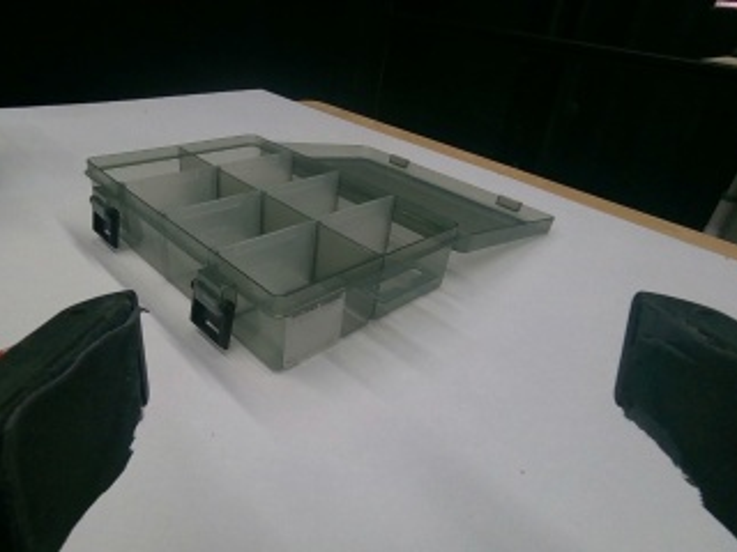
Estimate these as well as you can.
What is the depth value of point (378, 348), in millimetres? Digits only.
248
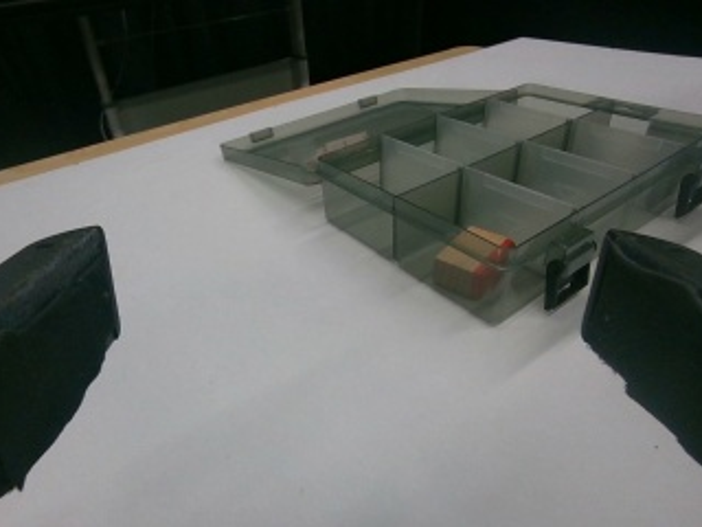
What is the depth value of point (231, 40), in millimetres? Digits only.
1515
